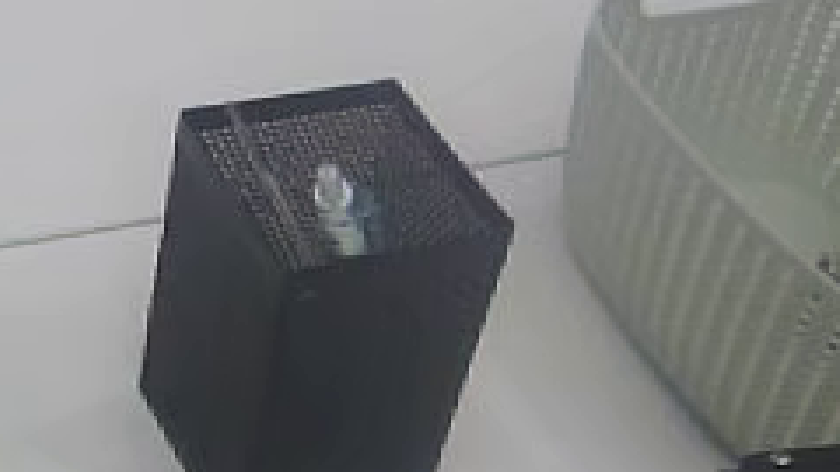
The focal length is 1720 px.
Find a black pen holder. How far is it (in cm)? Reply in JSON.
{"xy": [313, 316], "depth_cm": 44.8}
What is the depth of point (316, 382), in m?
0.468
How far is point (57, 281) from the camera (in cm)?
57.8
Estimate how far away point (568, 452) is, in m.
0.562
